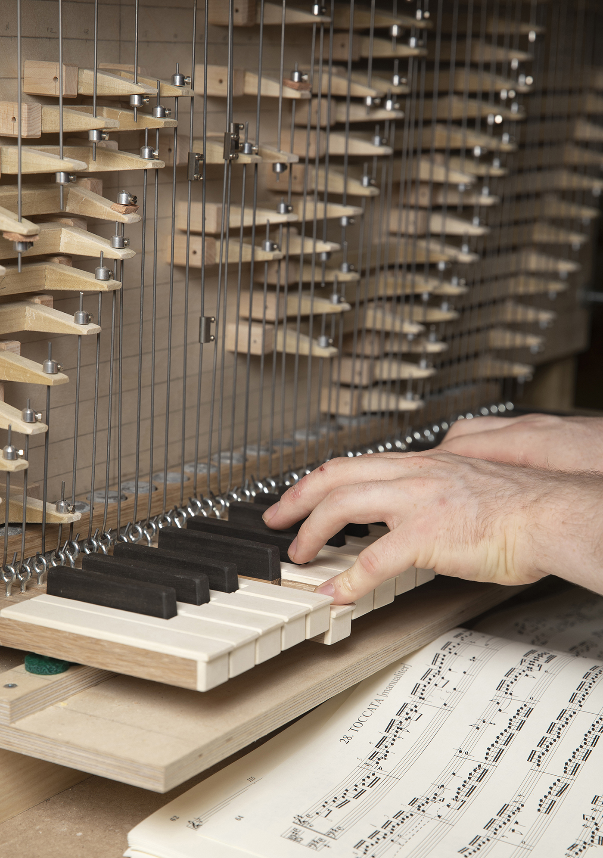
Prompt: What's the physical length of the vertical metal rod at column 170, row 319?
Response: 267 millimetres.

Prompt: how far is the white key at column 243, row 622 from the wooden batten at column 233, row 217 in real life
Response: Somewhere around 359 millimetres.

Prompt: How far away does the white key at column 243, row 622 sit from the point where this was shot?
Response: Roughly 814 millimetres.

